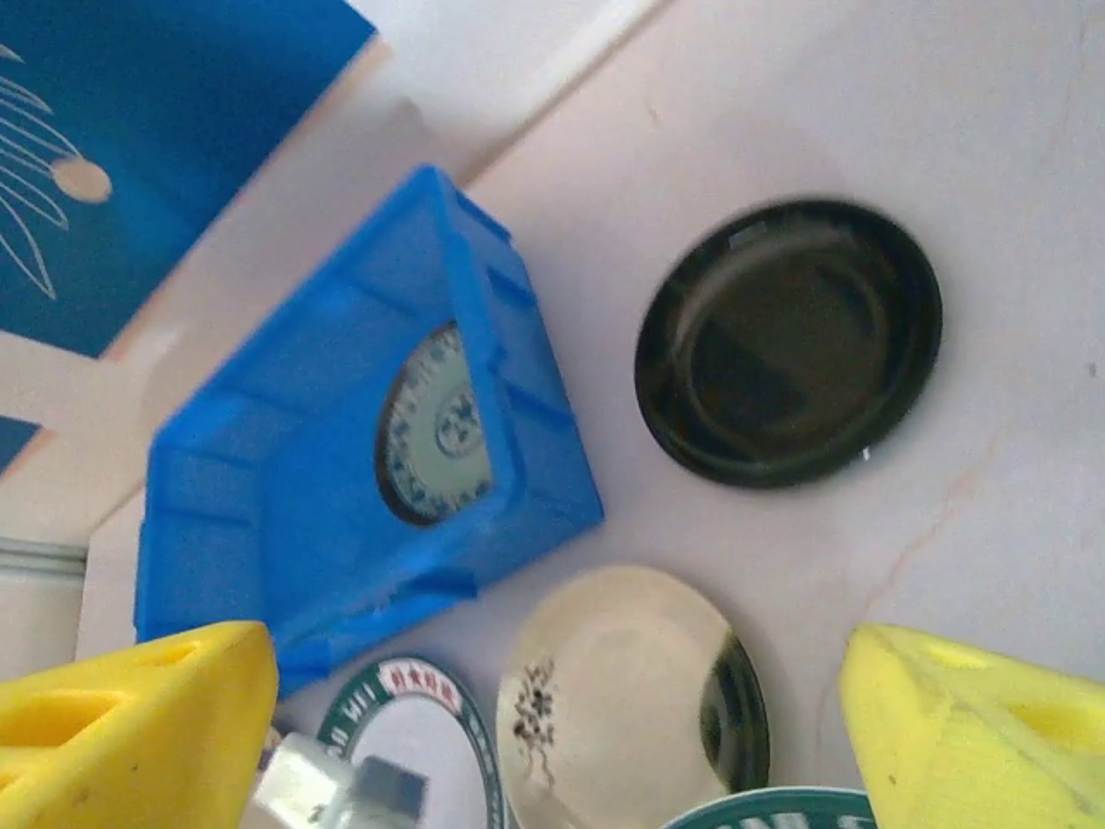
Imagine someone sliding the black plate at pixel (788,344) over to the plastic bin at pixel (270,525). Right or left, in the image?
=> Left.
The black plate at pixel (788,344) is the target. Does the plastic bin at pixel (270,525) need to go farther from the camera or closer to it to reach it? Answer with one word.
=> Closer.
Is the black plate at pixel (788,344) too wide for gripper fingers that max out at 100 millimetres? Return a boolean.
=> True
From what you can see on screen, is the black plate at pixel (788,344) up or down from the plastic bin at pixel (270,525)?
=> Up.
